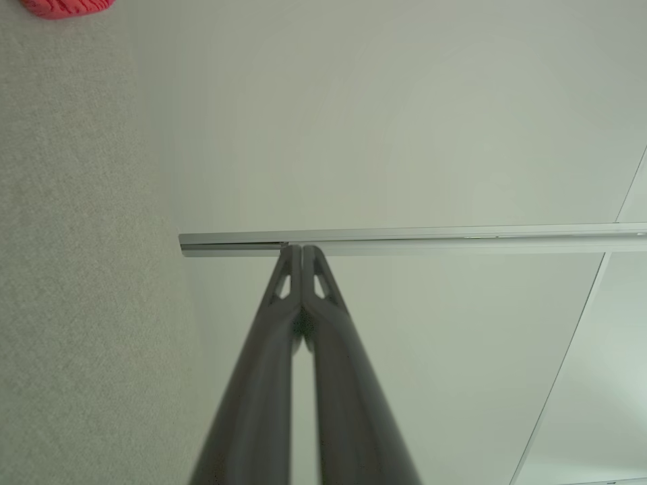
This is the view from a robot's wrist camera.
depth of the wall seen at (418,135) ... 64.4 centimetres.
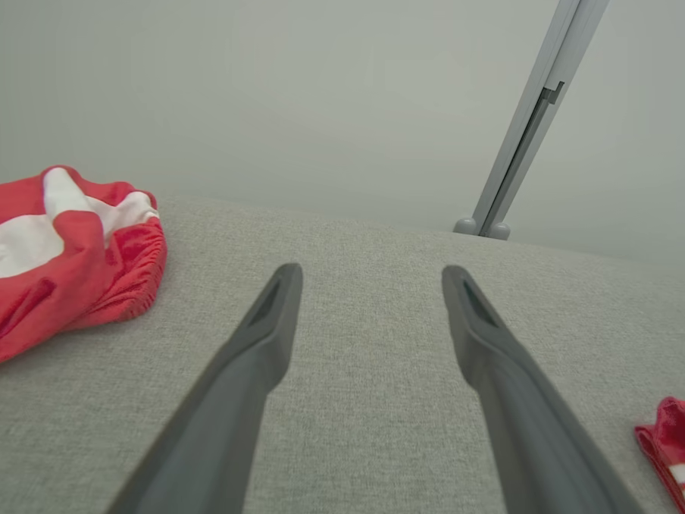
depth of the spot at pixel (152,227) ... 26.4 centimetres.
